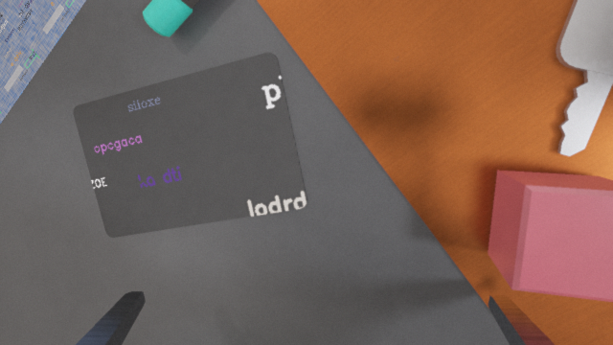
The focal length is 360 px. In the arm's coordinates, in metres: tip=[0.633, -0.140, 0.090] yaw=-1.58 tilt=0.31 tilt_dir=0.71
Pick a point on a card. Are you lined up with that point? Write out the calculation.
Card: at (193, 149)
Going straight down, the gripper lands at: (325, 273)
Offset right in the image ≈ -0.048 m
Offset up in the image ≈ 0.043 m
Image right, in the arm's axes = (cos(yaw), sin(yaw)) = (cos(-1.58), sin(-1.58)) = (-0.009, -1.000)
Image up, in the arm's axes = (-sin(yaw), cos(yaw)) = (1.000, -0.009)
Move = offset right × image right + offset up × image up = -0.048 × (-0.009, -1.000) + 0.043 × (1.000, -0.009) = (0.043, 0.048) m
Goal = tip + move = (0.633, -0.140) + (0.043, 0.048) = (0.676, -0.092) m
Distance to move = √(0.043² + 0.048²) = 0.064 m
Lined up (within 0.02 m)? 0.064 ≥ 0.02, so no
